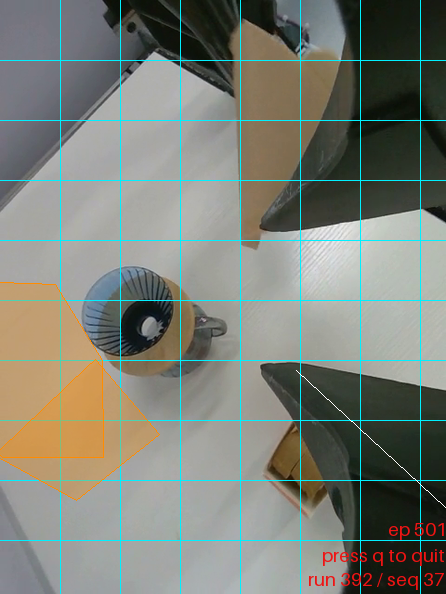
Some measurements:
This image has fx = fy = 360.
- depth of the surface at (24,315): 615 millimeters.
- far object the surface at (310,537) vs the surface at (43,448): The surface at (43,448).
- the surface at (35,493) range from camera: 518 millimeters.
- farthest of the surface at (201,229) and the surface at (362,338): The surface at (201,229).
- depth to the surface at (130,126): 672 millimeters.
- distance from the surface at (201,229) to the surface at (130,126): 275 millimeters.
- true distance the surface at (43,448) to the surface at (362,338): 483 millimeters.
